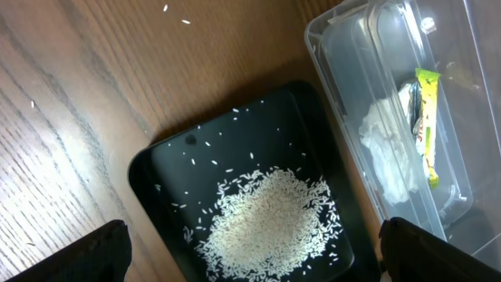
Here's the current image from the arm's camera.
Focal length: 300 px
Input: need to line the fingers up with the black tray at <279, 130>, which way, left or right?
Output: right
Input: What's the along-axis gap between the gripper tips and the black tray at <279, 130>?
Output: 21.6 cm
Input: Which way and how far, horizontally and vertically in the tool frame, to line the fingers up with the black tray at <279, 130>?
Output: right: 2.8 cm, then down: 6.8 cm
